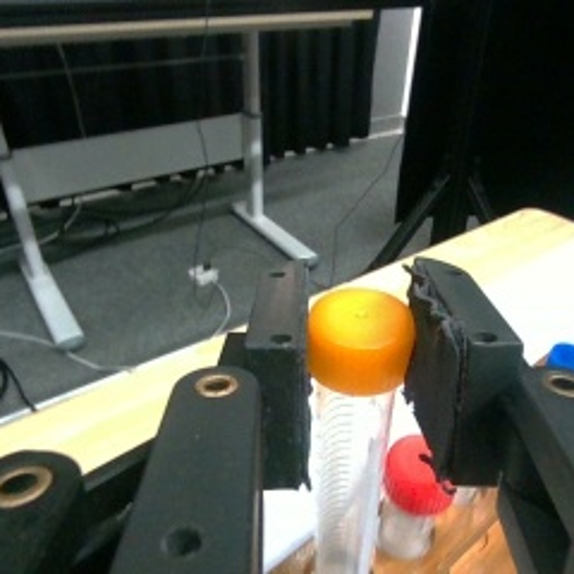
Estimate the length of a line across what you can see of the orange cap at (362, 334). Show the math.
Physical span ≈ 2.0 cm
Edge pixels: (362, 290), (362, 395)
Span in the image = 395 − 290 = 105 px
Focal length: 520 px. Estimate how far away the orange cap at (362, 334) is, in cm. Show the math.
Depth = focal length × physical span ÷ span in the image = 520 × 2.0 ÷ 105 = 9.9 cm
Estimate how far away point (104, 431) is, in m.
0.338
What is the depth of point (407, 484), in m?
0.143
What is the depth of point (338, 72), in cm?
230.0
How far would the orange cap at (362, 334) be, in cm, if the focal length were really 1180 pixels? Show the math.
Depth = focal length × physical span ÷ span in the image = 1180 × 2.0 ÷ 105 = 22.5 cm
